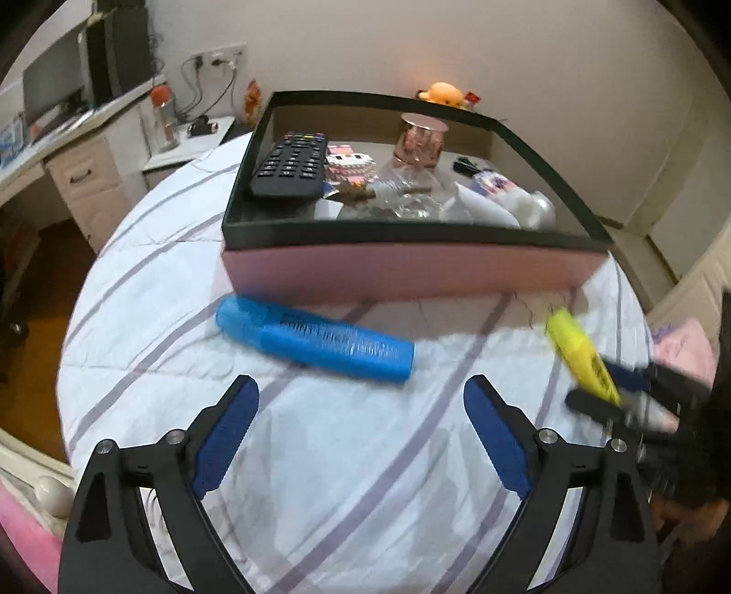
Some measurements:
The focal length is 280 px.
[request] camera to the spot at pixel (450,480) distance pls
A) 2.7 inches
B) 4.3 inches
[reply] B
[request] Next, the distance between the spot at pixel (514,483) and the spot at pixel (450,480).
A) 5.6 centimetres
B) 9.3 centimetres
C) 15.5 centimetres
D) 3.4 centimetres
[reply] A
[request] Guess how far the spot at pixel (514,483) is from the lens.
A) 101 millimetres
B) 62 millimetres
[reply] B
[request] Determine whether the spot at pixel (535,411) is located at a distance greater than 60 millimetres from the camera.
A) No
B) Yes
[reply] B
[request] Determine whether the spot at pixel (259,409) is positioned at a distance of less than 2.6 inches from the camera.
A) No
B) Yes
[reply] A
